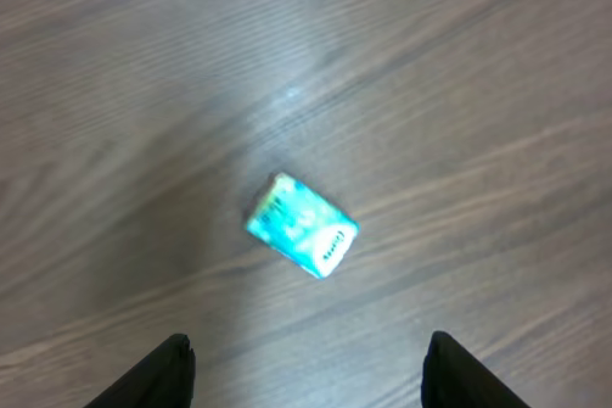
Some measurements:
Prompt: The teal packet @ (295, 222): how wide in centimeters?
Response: 4.9 centimetres.

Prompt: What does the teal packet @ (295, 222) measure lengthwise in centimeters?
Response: 7.6 centimetres.

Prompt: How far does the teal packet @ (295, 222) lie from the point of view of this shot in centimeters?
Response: 28.9 centimetres.

